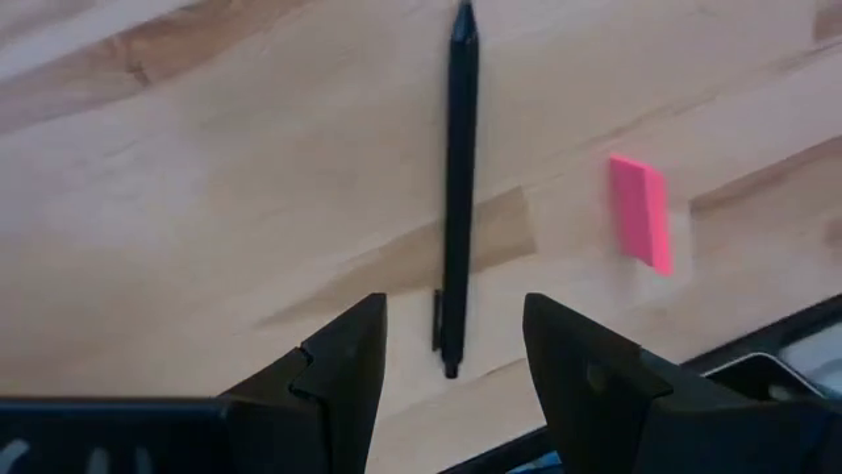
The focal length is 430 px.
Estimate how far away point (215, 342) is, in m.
0.17
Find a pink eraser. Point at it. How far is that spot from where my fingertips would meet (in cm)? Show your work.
Where the fingertips would meet: at (463, 315), depth ≈ 11.0 cm
Pink eraser: at (642, 210), depth ≈ 16.6 cm
Forward = object depth - fingertip depth = 16.6 - 11.0 = 5.6 cm
Right of the fingertips ≈ 7.5 cm
Down from the fingertips ≈ -3.1 cm
Total distance = sqrt(forward^2 + right^2 + down^2) = sqrt(5.6^2 + 7.5^2 + (-3.1)^2) = 9.9 cm
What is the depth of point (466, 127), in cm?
14.9
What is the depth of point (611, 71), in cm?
15.7
